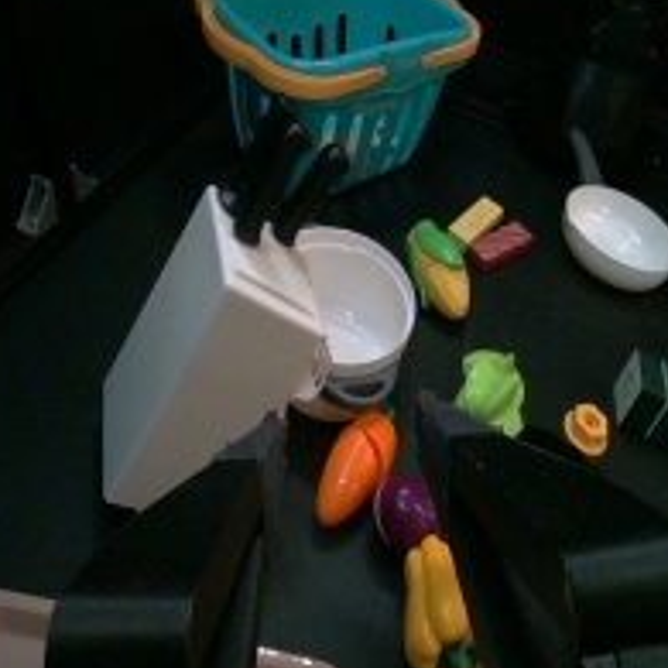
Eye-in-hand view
Operator: Give the pixel coordinates of the knife block. Don't guess: give 'none' if it isn't shown.
Robot: x=210, y=330
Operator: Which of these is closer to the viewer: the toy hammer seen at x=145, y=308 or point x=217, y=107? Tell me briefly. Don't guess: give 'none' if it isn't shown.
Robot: none
